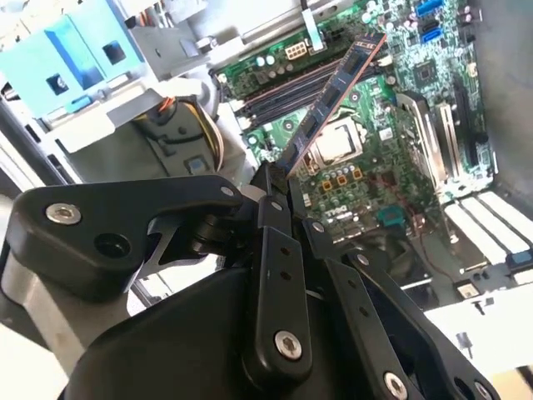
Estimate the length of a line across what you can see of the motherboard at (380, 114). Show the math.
Actual size ~ 24.1 cm
Edges: (332, 16), (433, 221)
Size in pixels = sqrt((433 - 332)**2 + (221 - 16)**2) = 229 px
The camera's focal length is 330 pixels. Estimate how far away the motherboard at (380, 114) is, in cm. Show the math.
Depth = focal length * actual size / size in pixels = 330 * 24.1 / 229 = 34.7 cm
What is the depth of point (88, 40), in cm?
18.8
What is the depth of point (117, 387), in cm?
5.0
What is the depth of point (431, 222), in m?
0.373
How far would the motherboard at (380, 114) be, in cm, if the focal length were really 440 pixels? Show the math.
Depth = focal length * actual size / size in pixels = 440 * 24.1 / 229 = 46.3 cm
